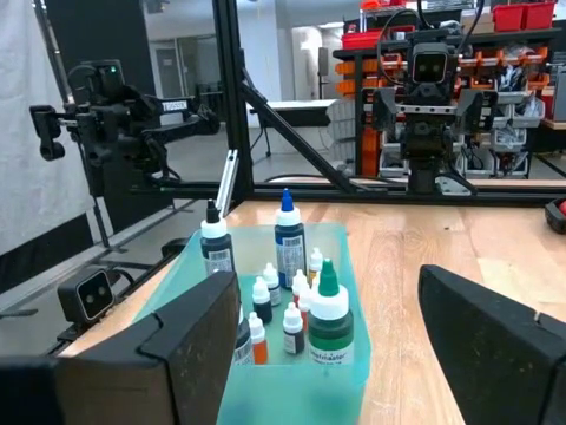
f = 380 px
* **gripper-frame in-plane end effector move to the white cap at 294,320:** left by 0 inches, then down by 6 inches
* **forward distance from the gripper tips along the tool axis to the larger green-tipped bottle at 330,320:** 5 inches
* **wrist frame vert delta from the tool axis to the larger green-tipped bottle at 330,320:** down by 4 inches
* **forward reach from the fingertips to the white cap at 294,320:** 8 inches
